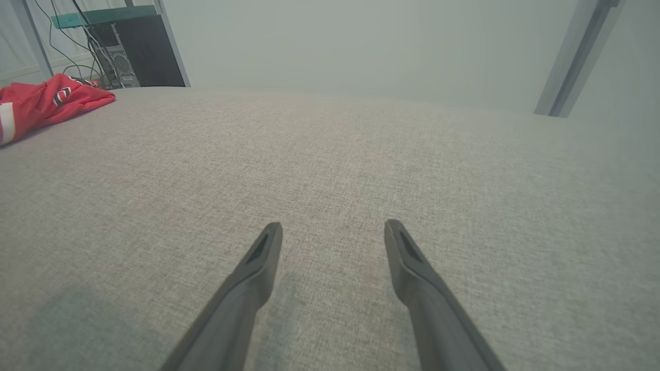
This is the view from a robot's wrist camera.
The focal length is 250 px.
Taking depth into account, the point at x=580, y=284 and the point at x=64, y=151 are 38.7 centimeters apart.
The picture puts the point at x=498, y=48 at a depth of 47.1 centimeters.
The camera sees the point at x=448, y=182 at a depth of 16.2 centimeters.
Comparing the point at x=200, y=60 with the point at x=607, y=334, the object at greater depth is the point at x=200, y=60.
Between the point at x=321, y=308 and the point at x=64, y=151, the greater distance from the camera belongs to the point at x=64, y=151.
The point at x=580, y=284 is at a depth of 10.4 centimeters.
